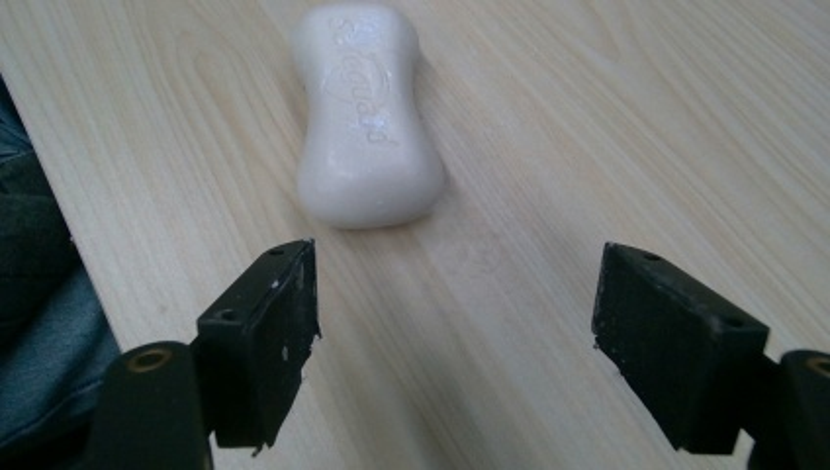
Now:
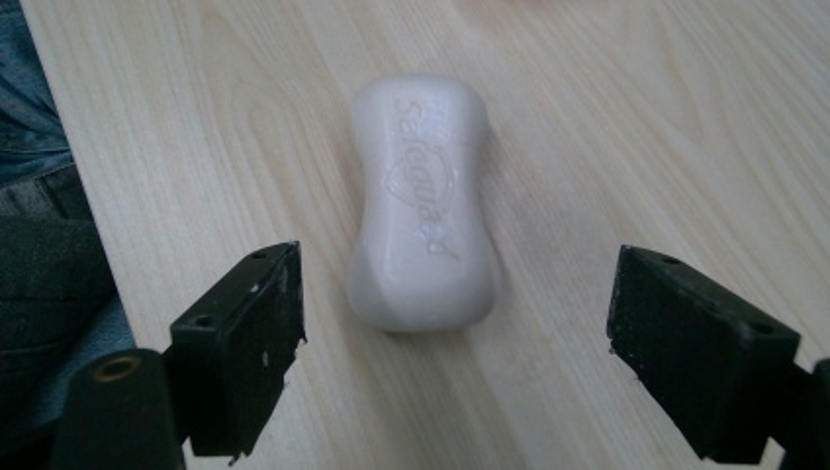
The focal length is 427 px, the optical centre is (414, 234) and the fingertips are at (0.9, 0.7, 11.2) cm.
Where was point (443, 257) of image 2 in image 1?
[383, 144]
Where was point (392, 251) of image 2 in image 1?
[334, 142]
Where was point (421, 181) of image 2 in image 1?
[358, 82]
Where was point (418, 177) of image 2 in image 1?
[354, 79]
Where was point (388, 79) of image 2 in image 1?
[321, 4]
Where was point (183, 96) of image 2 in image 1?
[128, 50]
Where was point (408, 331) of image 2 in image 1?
[357, 224]
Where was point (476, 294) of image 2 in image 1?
[418, 176]
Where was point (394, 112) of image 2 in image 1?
[328, 29]
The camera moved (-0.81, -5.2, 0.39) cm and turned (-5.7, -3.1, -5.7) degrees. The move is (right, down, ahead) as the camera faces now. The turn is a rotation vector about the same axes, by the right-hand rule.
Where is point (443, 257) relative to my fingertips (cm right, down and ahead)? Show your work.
Same point in image 1: (383, 144)
Lens distortion: small
Without the rotation = (383, 144) rotated by (5.7, 3.1, 5.7) degrees = (417, 97)
Disparity in y = 97 - 257 = -160 px
Pixels from centre = 97 - 234 = -137 px
Depth = (focal length * move down - pixels from centre * move ahead) / disparity = (427 * (-5.2) - (-137) * 0.39) / (-160) = (-2220.4 - (-53.43)) / (-160) = -2166.97 / (-160) = 13.5 cm
Right of the camera = (x - centre x) * depth / focal length = (443 - 414) * 13.5 / 427 = 0.9 cm
Down from the camera = (y - centre y) * depth / focal length = (257 - 234) * 13.5 / 427 = 0.7 cm
Offset = (right, down, depth) - fingertips = (0.9, 0.7, 13.5) - (0.9, 0.7, 11.2) = (0.0, 0.0, 2.3) cm
Would closing now pinch that exact spot? no
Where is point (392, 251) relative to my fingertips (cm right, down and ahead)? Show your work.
Same point in image 1: (334, 142)
Lens distortion: small
Without the rotation = (334, 142) rotated by (5.7, 3.1, 5.7) degrees = (368, 91)
Disparity in y = 91 - 251 = -160 px
Pixels from centre = 91 - 234 = -143 px
Depth = (focal length * move down - pixels from centre * move ahead) / disparity = (427 * (-5.2) - (-143) * 0.39) / (-160) = (-2220.4 - (-55.77)) / (-160) = -2164.63 / (-160) = 13.5 cm
Right of the camera = (x - centre x) * depth / focal length = (392 - 414) * 13.5 / 427 = -0.7 cm
Down from the camera = (y - centre y) * depth / focal length = (251 - 234) * 13.5 / 427 = 0.5 cm
Offset = (right, down, depth) - fingertips = (-0.7, 0.5, 13.5) - (0.9, 0.7, 11.2) = (-1.6, -0.2, 2.3) cm
Would closing now pinch that exact spot? no
